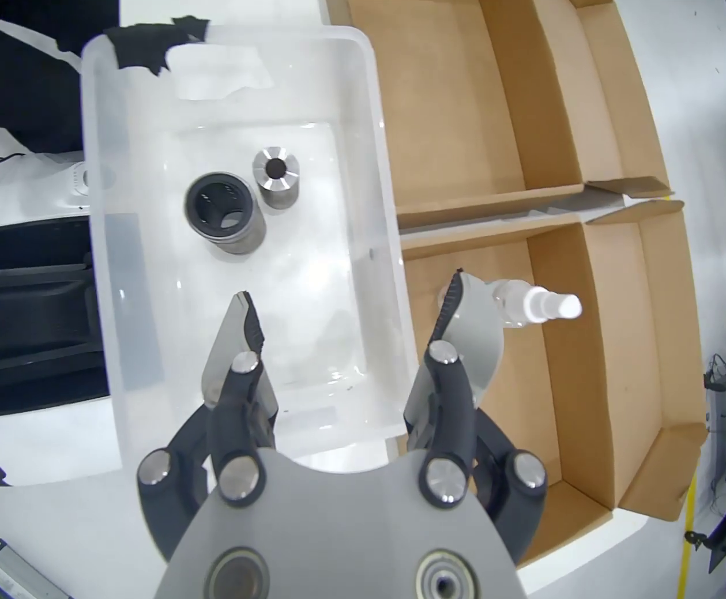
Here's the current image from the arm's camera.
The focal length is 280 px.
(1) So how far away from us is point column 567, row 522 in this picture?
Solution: The range from the camera to point column 567, row 522 is 288 mm.
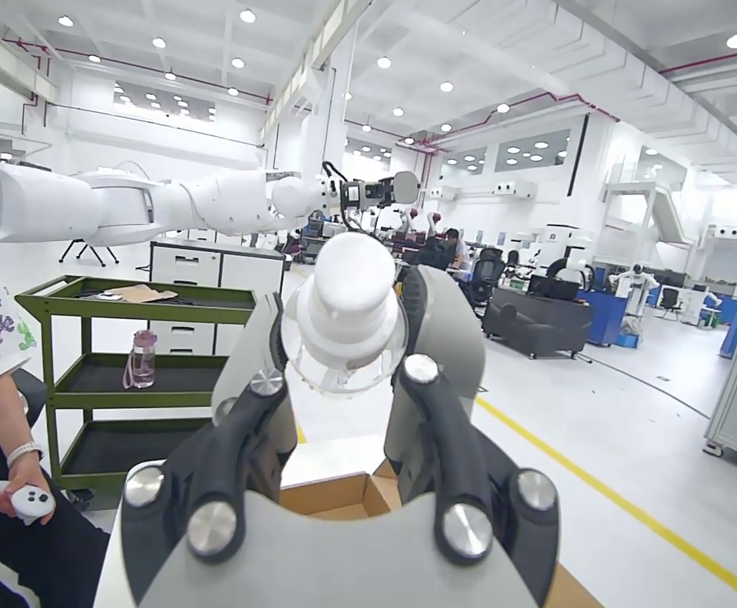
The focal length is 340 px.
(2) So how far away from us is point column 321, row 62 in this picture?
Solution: The range from the camera to point column 321, row 62 is 4225 mm.
